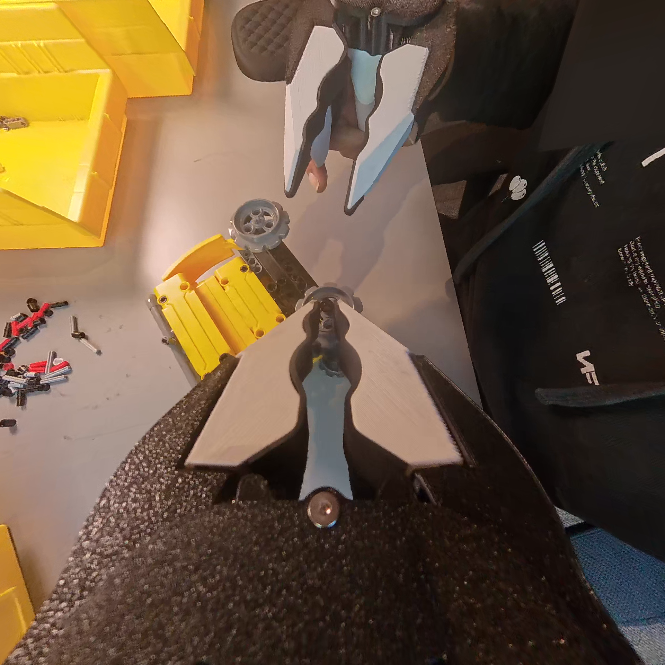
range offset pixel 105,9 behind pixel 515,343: 5.0 centimeters
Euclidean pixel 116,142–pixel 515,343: 46.3 centimeters
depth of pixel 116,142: 31.7 centimeters
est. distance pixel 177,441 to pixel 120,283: 32.2 centimeters
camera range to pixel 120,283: 30.9 centimeters
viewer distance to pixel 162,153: 35.0 centimeters
